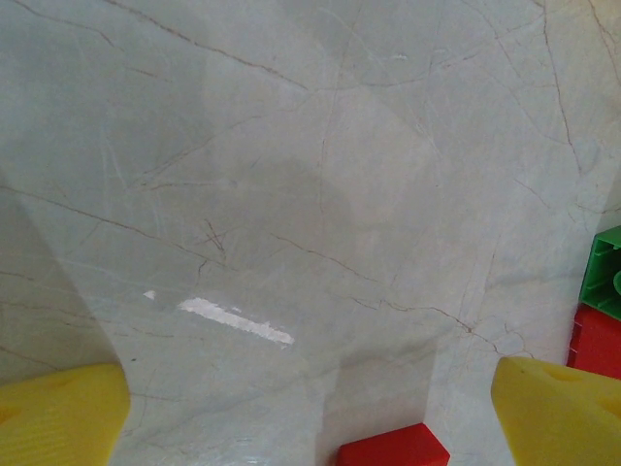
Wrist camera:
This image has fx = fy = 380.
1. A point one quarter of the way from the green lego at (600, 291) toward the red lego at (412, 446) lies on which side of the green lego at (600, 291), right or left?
left
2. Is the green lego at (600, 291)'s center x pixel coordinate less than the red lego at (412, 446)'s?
no
